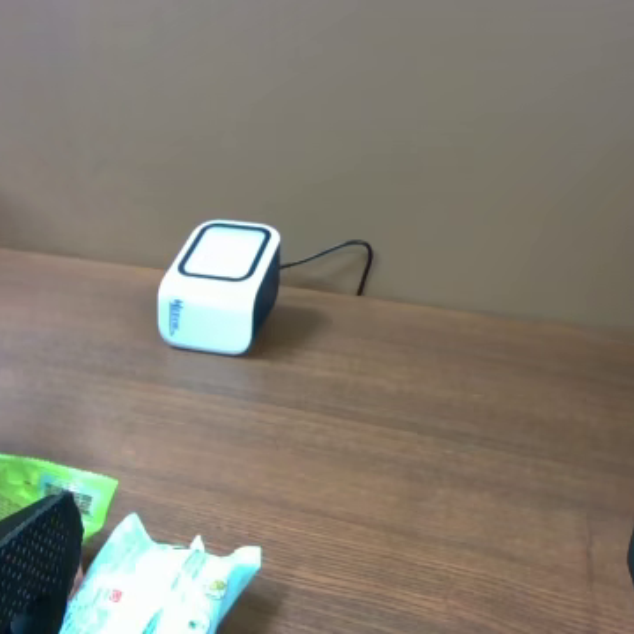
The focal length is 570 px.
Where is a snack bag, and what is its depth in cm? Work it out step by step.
Position in the image: (159, 589)
Opposite edges: (88, 571), (229, 608)
Size in pixels = √((229 − 88)² + (608 − 571)²) = 146 px
Actual size ≈ 6.9 cm
Distance from the camera = focal length × actual size / size in pixels = 570 × 6.9 / 146 = 26.9 cm
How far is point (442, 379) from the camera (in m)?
0.491
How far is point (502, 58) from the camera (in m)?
0.512
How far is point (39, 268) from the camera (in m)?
0.665
